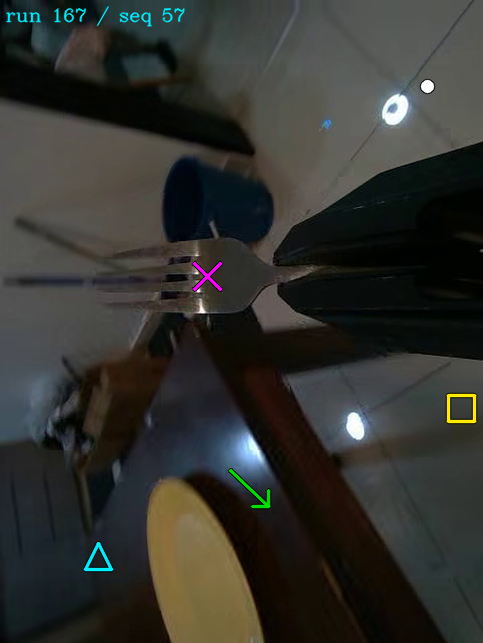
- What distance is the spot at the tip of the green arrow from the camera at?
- approximately 32.1 centimetres
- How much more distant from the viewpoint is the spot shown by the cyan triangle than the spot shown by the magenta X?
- approximately 73.6 centimetres
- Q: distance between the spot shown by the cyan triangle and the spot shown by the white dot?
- approximately 121.5 centimetres
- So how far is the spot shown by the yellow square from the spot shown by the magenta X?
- approximately 88.0 centimetres
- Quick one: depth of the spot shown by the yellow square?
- approximately 83.5 centimetres
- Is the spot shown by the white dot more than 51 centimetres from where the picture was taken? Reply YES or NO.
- YES
